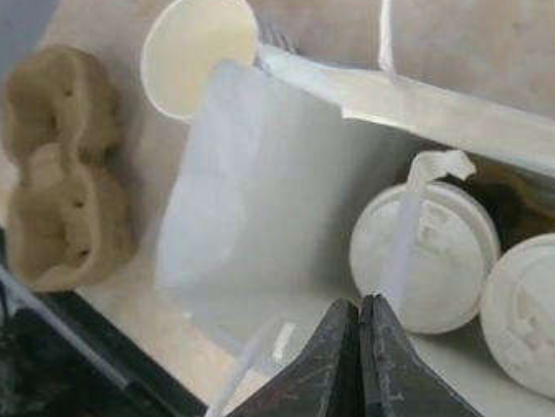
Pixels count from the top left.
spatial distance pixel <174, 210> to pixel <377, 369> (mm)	242
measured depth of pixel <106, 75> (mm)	680
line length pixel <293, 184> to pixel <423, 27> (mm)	253
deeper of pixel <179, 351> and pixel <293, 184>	pixel <179, 351>
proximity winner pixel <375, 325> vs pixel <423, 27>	pixel <375, 325>
